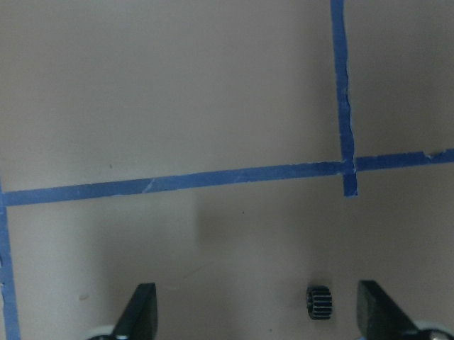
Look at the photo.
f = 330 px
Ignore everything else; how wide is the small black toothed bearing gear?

It's about 18 mm across.

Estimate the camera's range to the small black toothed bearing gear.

It's 224 mm away.

